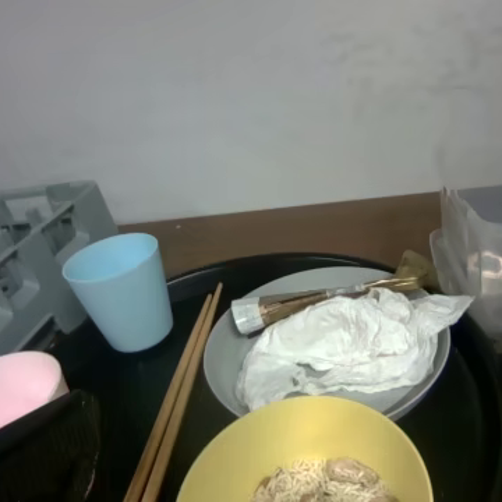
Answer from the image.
cup pixel	column 123, row 290
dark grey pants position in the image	not found
pixel of the bowl	column 303, row 453
